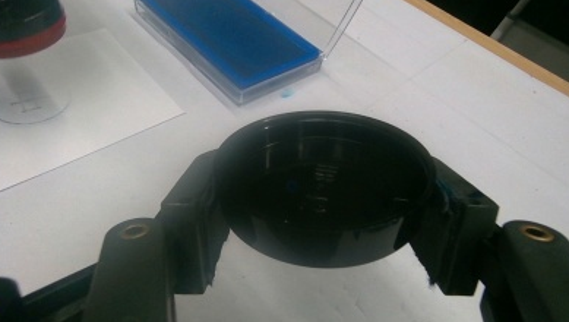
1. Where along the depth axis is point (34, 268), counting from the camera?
13.3 cm
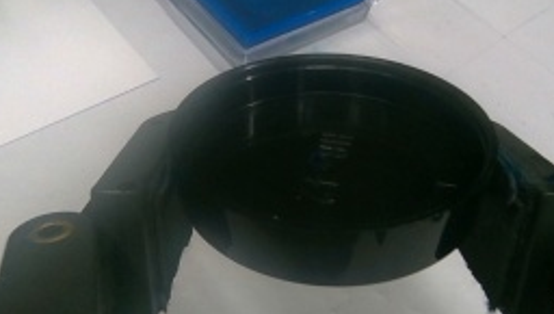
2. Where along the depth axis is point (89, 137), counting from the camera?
17.5 cm
